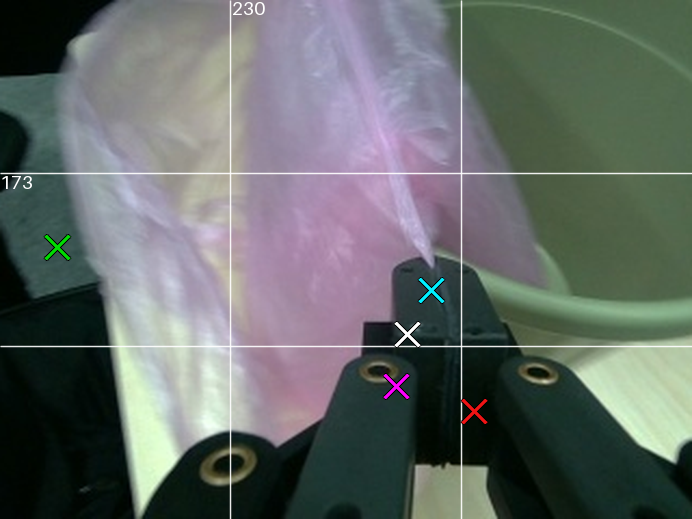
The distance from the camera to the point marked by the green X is 1.157m.
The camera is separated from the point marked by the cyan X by 0.091m.
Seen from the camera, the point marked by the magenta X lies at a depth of 0.067m.
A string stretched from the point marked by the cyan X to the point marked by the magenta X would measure 0.029m.
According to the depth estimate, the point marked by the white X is 0.076m from the camera.
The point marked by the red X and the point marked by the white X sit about 0.018m from each other.
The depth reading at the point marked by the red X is 0.077m.
